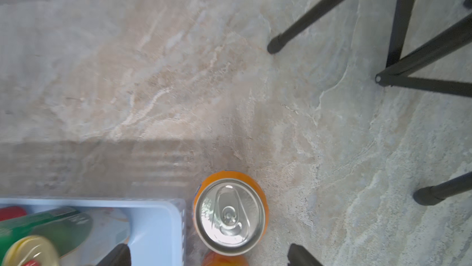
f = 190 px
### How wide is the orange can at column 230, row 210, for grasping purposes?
My estimate is 6.0 cm.

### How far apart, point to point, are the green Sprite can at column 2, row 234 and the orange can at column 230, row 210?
roughly 22.7 cm

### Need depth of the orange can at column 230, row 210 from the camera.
That's 14.9 cm.

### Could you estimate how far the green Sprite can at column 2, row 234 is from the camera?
It's 18.8 cm away.

